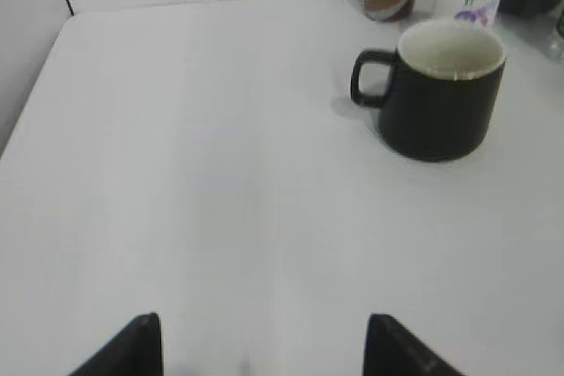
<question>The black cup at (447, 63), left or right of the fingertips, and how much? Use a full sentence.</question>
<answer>For the fingers to line up with the black cup at (447, 63), the hand should shift 160 millimetres to the right.</answer>
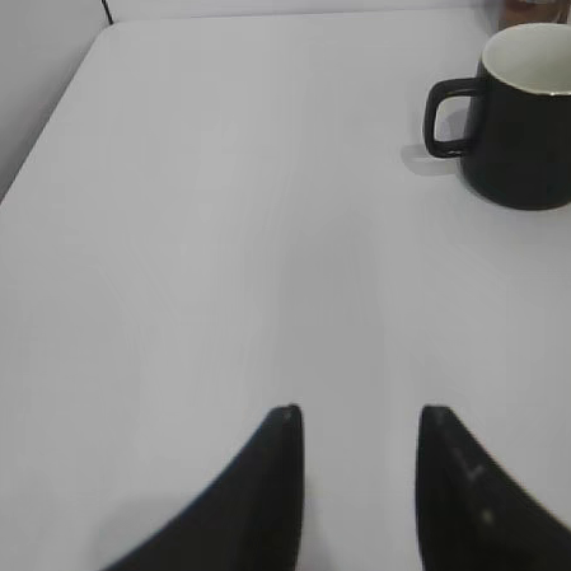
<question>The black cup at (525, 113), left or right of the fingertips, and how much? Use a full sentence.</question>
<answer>For the fingers to line up with the black cup at (525, 113), the hand should shift 100 millimetres to the right.</answer>
